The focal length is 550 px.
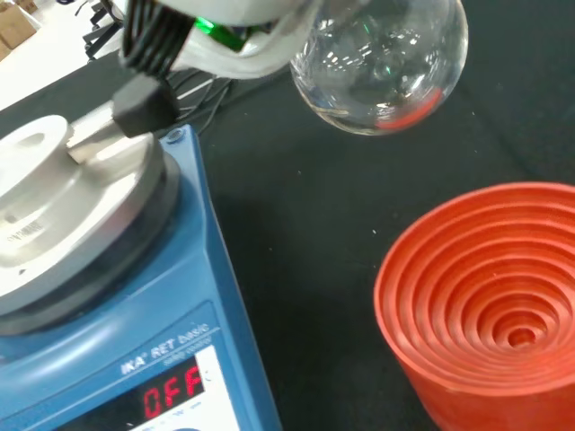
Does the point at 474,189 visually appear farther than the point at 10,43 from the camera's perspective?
No

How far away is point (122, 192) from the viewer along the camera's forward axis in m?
0.273

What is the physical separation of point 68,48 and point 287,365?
2656 millimetres

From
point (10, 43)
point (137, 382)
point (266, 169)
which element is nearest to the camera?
point (137, 382)

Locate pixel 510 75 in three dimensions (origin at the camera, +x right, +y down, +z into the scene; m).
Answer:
(0.144, -0.092, 0.363)

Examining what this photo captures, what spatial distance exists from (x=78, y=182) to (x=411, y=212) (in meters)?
0.182

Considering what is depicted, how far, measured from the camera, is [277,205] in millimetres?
374

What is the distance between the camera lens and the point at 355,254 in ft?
1.015

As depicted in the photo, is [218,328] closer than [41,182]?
Yes

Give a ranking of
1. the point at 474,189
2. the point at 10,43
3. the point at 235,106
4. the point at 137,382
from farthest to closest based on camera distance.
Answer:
the point at 10,43
the point at 235,106
the point at 474,189
the point at 137,382

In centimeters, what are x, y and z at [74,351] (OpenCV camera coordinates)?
(-9.8, 6.1, 25.1)

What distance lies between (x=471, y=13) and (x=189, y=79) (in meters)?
0.298

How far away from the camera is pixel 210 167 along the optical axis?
44.7 cm

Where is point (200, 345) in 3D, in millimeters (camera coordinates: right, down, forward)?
(-38, 54, 232)

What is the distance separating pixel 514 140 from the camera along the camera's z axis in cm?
31.9

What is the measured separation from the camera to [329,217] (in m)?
0.341

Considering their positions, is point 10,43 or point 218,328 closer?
point 218,328

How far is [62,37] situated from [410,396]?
294.4 centimetres

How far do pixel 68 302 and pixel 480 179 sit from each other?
0.742 ft

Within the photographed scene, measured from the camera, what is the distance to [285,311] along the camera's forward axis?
30.2 centimetres

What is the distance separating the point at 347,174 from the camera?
0.364 meters

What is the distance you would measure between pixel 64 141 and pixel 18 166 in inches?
1.03

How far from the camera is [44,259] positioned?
0.258 m
